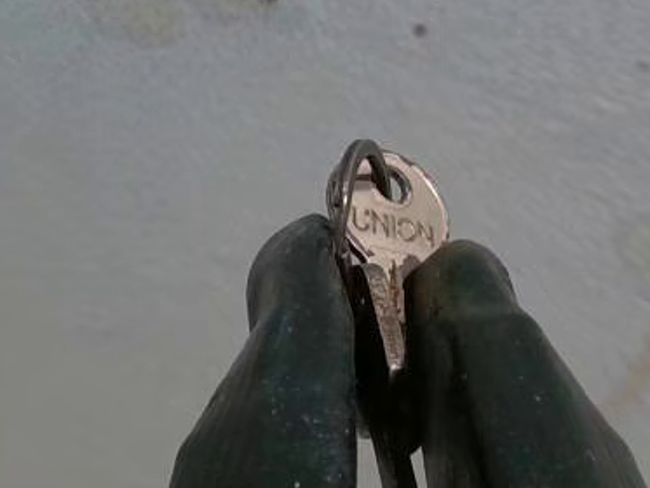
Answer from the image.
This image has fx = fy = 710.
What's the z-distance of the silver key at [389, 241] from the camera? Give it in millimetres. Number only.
97
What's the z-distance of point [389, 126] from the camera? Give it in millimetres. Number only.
248
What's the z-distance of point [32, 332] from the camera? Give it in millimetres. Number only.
352
